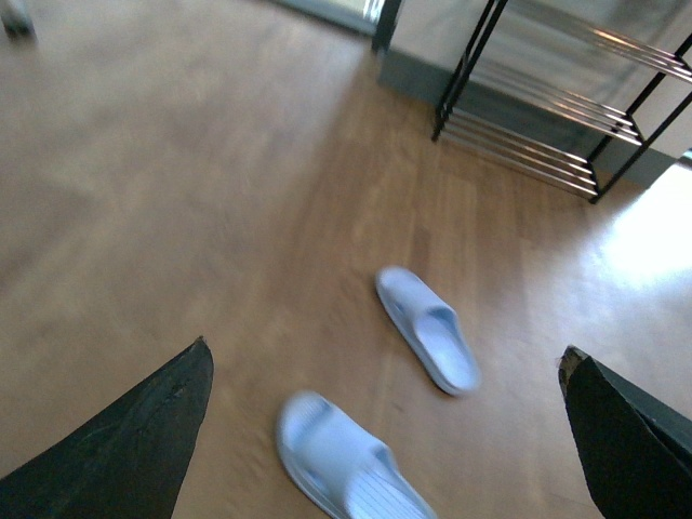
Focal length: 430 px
Please compute the straight-line distance between the surface at (545,217) and the surface at (598,303). Reply in plain English.
=> distance from the surface at (545,217) to the surface at (598,303) is roughly 10.1 inches
I need to know: is the surface at (285,360) over 50 inches from the camera? Yes or no?
=> No.
What is the depth value of the surface at (655,247)? Reply in plain English.
=> The surface at (655,247) has a depth from the camera of 46.2 inches.
The surface at (545,217) is further than the surface at (598,303) by how much? Reply in plain English.
=> The depth offset of the surface at (545,217) relative to the surface at (598,303) is 5.7 inches.
